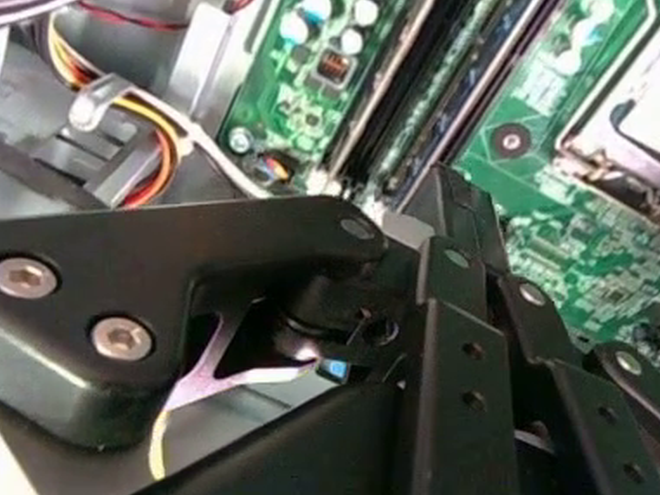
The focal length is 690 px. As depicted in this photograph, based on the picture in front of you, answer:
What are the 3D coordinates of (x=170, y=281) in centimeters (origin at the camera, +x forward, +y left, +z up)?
(8.8, 2.0, -0.4)

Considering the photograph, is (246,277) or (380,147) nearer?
(246,277)

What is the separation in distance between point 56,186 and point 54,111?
0.138ft

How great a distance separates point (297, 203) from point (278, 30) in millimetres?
101

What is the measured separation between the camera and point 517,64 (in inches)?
7.58

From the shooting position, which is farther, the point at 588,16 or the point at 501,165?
the point at 501,165

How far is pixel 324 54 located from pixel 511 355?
118mm

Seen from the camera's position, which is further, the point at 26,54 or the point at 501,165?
the point at 501,165

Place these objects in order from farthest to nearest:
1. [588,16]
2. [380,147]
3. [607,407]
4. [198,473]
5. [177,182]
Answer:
[177,182] > [380,147] > [588,16] > [607,407] > [198,473]

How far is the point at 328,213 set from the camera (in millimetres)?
120

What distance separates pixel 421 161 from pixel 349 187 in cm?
2.4

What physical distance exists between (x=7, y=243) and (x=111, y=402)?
24 mm

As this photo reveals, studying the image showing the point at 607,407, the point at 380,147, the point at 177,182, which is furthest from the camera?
the point at 177,182

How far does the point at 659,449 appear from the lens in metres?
0.104

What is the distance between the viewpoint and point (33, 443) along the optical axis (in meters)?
0.075

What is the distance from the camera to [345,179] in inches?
8.26

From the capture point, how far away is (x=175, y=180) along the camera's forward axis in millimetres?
249

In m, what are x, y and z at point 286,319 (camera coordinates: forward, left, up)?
(0.114, 0.007, -0.012)

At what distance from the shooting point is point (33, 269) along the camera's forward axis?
3.17 inches

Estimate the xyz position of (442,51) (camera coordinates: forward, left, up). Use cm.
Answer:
(19.1, -3.2, 5.5)

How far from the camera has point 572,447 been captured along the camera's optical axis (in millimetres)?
86

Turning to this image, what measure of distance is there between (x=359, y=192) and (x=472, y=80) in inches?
1.95

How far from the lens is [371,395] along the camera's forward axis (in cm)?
8.8
